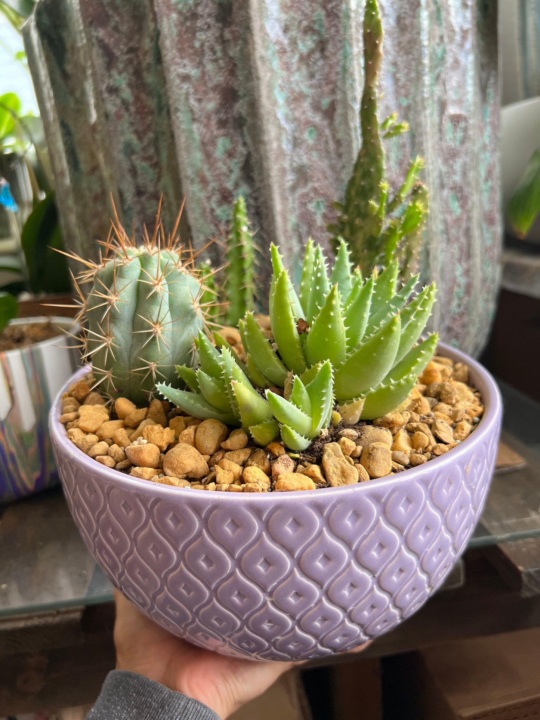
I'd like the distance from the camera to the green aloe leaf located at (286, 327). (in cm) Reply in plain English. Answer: In this image, the depth of the green aloe leaf located at (286, 327) is roughly 32.1 centimeters.
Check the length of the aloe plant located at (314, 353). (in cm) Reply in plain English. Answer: The longest measurement of the aloe plant located at (314, 353) is around 12.6 centimeters.
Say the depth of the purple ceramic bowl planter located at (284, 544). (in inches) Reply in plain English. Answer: Seen from the camera, the purple ceramic bowl planter located at (284, 544) lies at a depth of 10.8 inches.
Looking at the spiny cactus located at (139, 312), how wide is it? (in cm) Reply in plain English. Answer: Measured across, the spiny cactus located at (139, 312) comes to 6.3 centimeters.
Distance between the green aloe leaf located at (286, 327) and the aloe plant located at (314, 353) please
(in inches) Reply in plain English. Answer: The green aloe leaf located at (286, 327) and the aloe plant located at (314, 353) sit about 0.7 inches from each other.
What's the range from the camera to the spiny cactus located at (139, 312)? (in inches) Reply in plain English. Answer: Looking through the camera, the spiny cactus located at (139, 312) is about 13.6 inches away.
